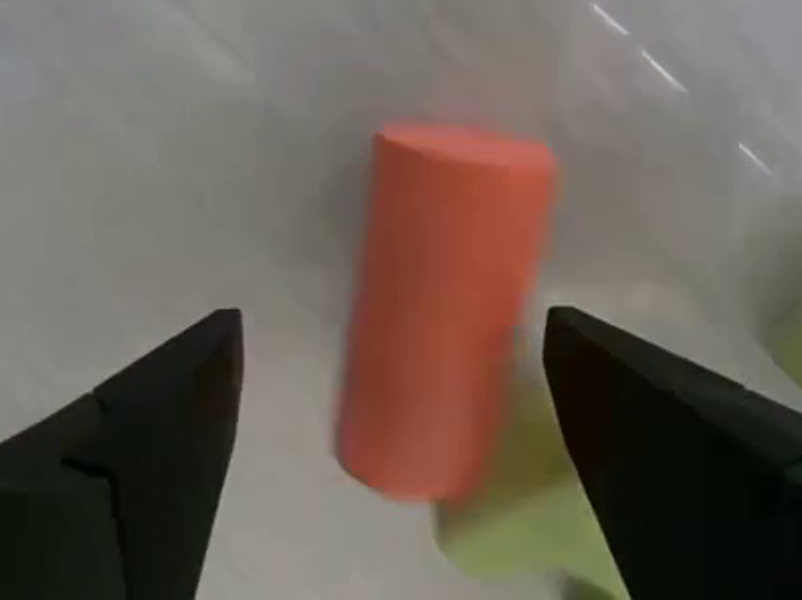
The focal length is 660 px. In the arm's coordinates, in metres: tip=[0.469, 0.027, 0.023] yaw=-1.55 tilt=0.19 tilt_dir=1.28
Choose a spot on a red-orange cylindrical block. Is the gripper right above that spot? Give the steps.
Red-orange cylindrical block: pixel (461, 192)
Going straight down, the gripper lands at: (410, 346)
Error right in the picture ~ 0.007 m
Error up in the picture ~ 0.027 m
Picture right, in the arm's axes = (cos(yaw), sin(yaw)) = (cos(-1.55), sin(-1.55)) = (0.021, -1.000)
Picture up, in the arm's axes = (-sin(yaw), cos(yaw)) = (1.000, 0.021)
Move = error right * picture right + error up * picture up = 0.007 * (0.021, -1.000) + 0.027 * (1.000, 0.021) = (0.027, -0.006) m
New position = tip + move = (0.469, 0.027) + (0.027, -0.006) = (0.496, 0.021) m
Distance to move = sqrt(0.027**2 + (-0.006)**2) = 0.028 m
Lined up (within 0.02 m)? 0.028 >= 0.02, so no
